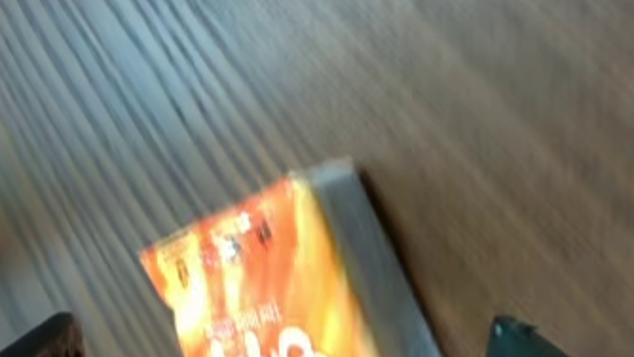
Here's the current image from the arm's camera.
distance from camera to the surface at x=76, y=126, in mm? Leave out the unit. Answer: 189
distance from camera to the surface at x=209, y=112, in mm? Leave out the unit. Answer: 159
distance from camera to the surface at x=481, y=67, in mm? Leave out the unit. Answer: 120
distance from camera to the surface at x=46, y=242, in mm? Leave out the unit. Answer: 207
